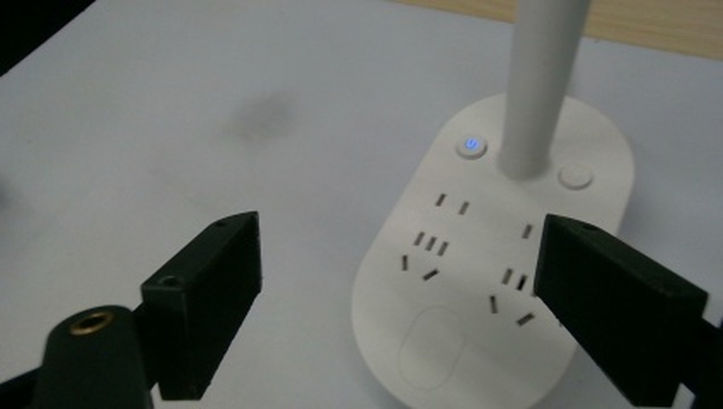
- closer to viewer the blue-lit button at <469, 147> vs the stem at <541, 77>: The stem.
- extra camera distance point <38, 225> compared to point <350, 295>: 103 mm.
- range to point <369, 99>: 280 mm.
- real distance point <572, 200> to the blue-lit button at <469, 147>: 56 mm.
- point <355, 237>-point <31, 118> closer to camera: Point <355, 237>.
